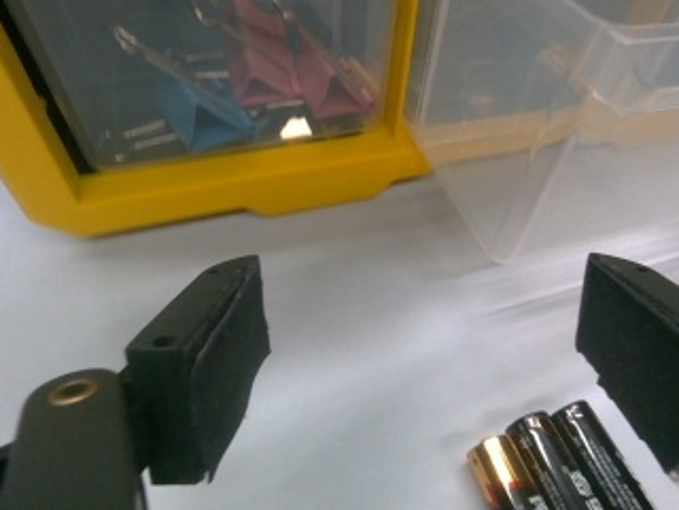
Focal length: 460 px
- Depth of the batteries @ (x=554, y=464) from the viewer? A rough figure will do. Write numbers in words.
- One hundred twenty-three millimetres
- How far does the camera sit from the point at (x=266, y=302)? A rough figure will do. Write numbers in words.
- One hundred sixty-seven millimetres
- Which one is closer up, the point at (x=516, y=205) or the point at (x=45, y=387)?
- The point at (x=45, y=387)
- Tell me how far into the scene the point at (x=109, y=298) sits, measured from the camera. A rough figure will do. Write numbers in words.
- One hundred sixty-six millimetres
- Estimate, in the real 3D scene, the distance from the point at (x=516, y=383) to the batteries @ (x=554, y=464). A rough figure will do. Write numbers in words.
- Thirty-one millimetres
